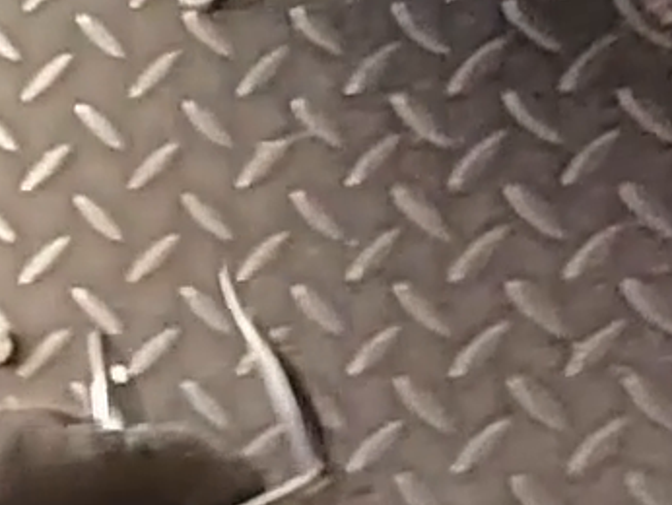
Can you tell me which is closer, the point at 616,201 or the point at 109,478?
the point at 109,478

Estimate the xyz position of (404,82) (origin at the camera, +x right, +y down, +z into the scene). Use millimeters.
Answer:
(29, -71, 574)

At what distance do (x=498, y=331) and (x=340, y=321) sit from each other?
65 mm

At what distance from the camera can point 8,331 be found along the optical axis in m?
0.57

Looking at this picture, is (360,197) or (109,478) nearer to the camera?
(109,478)

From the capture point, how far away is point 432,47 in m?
0.57

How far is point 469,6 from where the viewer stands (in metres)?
0.58

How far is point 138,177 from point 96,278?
1.83 inches

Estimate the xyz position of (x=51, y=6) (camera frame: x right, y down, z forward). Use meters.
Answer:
(-0.123, -0.106, 0.591)

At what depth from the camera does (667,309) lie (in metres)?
0.55

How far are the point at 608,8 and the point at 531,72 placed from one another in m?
0.04

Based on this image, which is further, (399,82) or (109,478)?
(399,82)

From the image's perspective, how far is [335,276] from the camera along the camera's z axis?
1.855ft

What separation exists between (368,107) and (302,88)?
2.9 centimetres

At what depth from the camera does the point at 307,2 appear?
577 millimetres

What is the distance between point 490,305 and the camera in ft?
1.84

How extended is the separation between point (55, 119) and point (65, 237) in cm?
5.2

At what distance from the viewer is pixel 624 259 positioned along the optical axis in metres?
0.56

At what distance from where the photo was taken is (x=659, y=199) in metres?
0.56

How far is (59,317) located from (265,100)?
0.13 m

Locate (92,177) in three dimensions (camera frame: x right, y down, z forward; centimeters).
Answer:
(-10.4, -3.2, 57.8)
